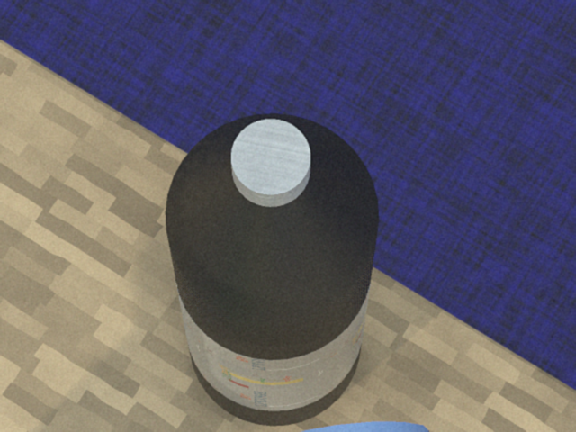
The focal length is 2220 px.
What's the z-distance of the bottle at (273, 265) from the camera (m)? 0.88 meters.
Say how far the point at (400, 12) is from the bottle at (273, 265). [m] 1.27 meters.
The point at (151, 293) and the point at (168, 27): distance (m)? 1.01 meters.
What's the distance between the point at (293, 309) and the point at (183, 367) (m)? 0.24 meters.
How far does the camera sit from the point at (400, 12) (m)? 2.13 meters.
